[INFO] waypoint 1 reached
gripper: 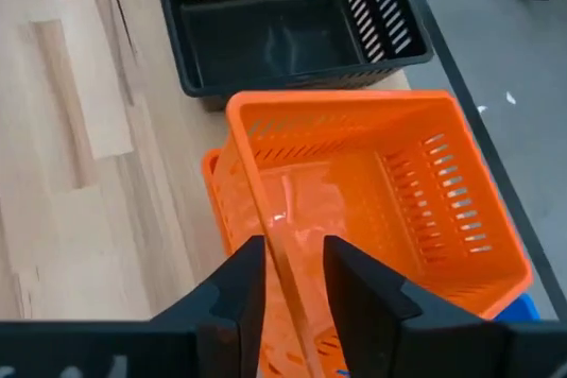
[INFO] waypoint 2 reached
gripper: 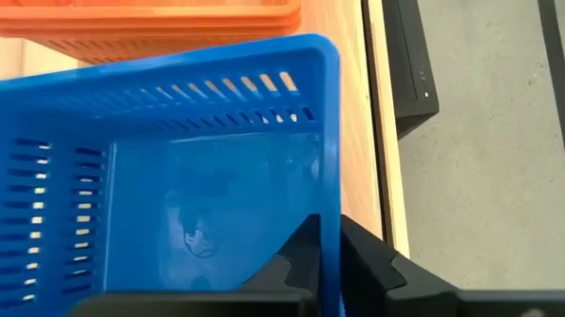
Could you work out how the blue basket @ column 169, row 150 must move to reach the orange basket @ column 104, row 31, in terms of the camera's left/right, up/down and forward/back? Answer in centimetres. left by 1.9 cm, up by 5.7 cm, back by 3.1 cm
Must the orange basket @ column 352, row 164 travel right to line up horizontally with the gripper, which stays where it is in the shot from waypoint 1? no
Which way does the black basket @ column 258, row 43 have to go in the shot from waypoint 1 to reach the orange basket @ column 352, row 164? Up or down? down
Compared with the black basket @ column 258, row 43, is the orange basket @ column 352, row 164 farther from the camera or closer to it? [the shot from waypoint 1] closer
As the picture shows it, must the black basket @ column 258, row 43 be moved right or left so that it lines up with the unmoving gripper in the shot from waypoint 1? right
